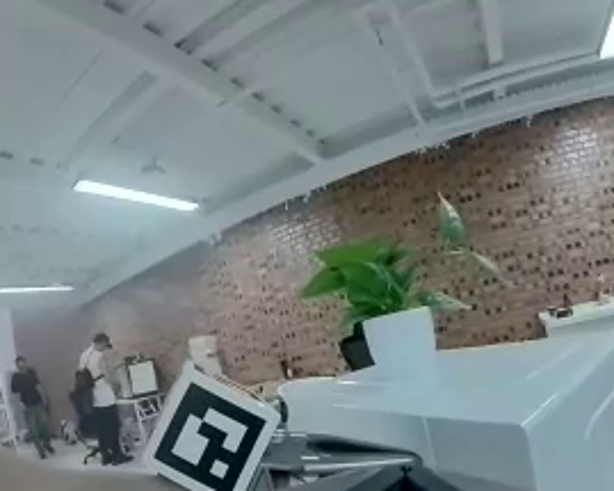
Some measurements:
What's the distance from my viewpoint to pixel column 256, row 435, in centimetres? 18.8 centimetres.
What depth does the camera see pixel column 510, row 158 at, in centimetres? 253.0 centimetres.
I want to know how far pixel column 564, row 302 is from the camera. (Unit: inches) 82.6 inches.
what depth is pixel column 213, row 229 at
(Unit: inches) 168.0 inches.
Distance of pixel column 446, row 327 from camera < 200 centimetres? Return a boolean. False
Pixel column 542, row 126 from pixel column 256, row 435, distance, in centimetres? 315.8 centimetres.
